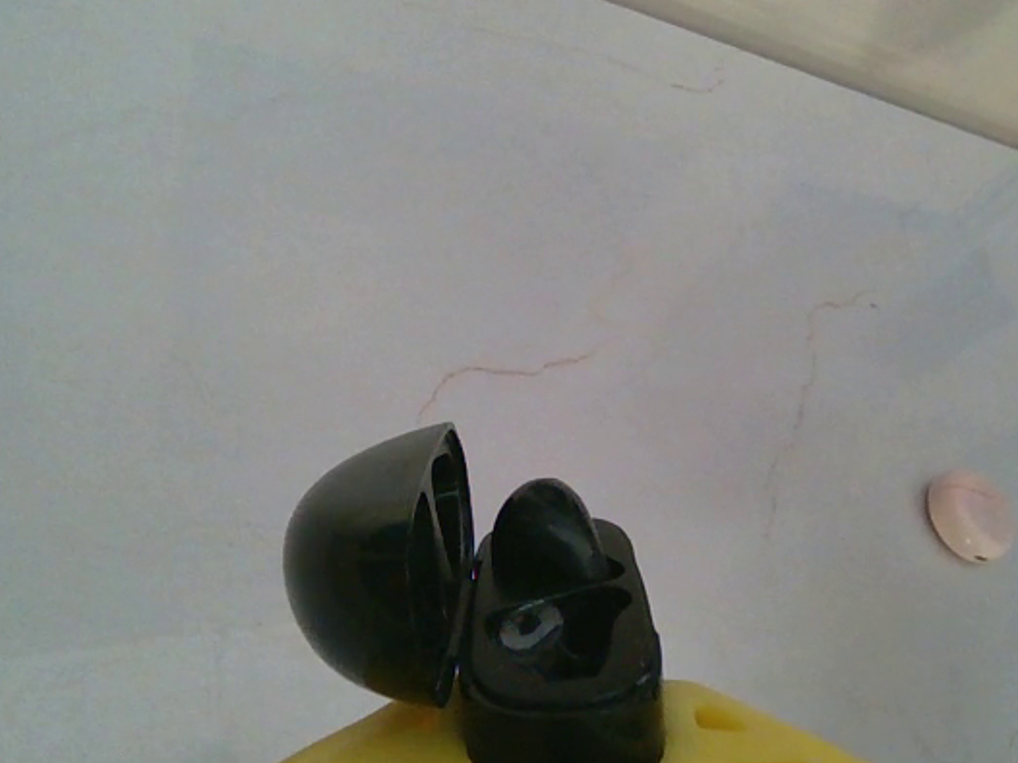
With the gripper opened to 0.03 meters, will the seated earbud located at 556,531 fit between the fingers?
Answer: Yep.
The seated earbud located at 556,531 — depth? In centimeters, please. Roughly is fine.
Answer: Approximately 9 centimeters.
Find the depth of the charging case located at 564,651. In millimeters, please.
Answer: Looks like 79 millimeters.
